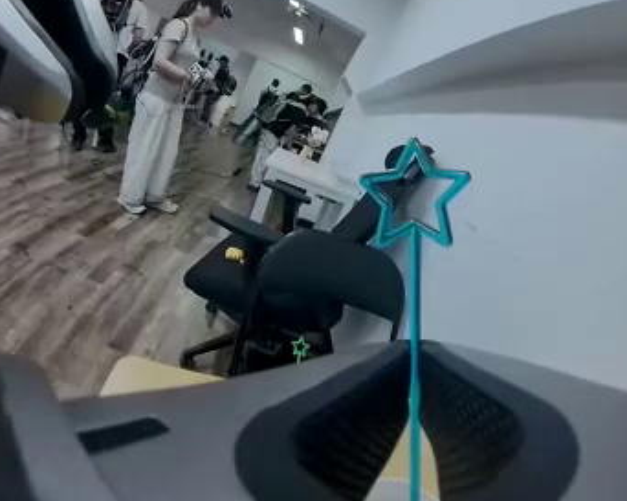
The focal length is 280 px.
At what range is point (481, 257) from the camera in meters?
0.589

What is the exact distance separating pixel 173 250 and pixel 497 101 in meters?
2.033

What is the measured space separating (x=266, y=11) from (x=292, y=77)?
149.2 centimetres

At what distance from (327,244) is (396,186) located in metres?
0.307

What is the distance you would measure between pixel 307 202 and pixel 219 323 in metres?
0.779

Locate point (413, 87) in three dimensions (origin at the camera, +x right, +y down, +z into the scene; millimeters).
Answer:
(506, -911, 1306)

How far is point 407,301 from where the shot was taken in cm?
86.9

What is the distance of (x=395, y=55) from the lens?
148.3cm

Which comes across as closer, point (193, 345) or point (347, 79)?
point (193, 345)

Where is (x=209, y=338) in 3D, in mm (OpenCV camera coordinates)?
(-514, 426, 1412)

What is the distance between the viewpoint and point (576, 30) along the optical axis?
0.273m

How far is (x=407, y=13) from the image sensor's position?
5.529ft

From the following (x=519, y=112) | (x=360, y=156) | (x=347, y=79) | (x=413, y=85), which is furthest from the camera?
(x=347, y=79)

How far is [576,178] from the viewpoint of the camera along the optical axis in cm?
35.5

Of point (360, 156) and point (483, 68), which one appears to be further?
point (360, 156)

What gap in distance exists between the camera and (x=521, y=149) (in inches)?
20.27

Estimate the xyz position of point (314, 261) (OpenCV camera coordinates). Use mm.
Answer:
(2, 32, 825)

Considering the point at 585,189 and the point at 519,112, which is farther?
the point at 519,112

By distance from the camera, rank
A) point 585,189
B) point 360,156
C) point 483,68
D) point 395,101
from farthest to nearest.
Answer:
1. point 360,156
2. point 395,101
3. point 483,68
4. point 585,189

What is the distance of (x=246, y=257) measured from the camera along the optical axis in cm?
93.3

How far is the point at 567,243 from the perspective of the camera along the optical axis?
1.187 feet

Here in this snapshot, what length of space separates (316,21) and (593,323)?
634.6cm

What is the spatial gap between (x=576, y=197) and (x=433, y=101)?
967 mm
